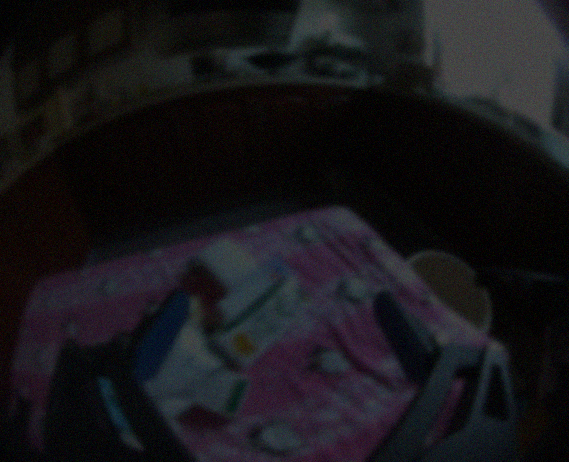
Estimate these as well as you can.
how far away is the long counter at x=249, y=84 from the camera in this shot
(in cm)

Roughly 94 centimeters from the viewpoint.

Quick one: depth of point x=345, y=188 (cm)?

156 centimeters.

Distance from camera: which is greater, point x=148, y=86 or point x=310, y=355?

Point x=148, y=86 is farther.

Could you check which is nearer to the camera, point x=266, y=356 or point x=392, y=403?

Point x=392, y=403, by the look of it.

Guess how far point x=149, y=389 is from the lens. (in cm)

14 centimeters, roughly.

